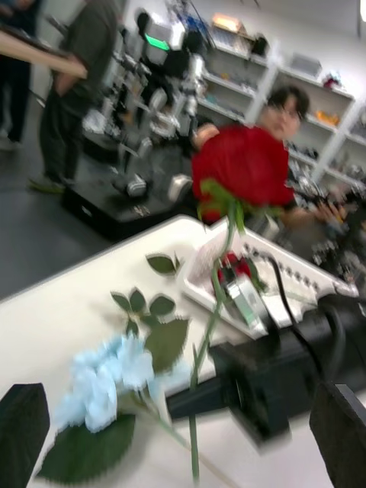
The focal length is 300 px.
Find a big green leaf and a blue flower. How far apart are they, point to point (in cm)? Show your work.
Big green leaf: at (72, 454), depth: about 31.1 cm
Blue flower: at (93, 399), depth: about 31.2 cm
Difference across the image: about 6.2 cm
Depth difference = 31.2 - 31.1 = 0.1 cm
Distance = sqrt(difference across the image^2 + depth difference^2) = sqrt(6.2^2 + 0.1^2) = 6.2 cm
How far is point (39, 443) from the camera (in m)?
0.10
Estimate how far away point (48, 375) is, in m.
0.39
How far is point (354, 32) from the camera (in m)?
4.21
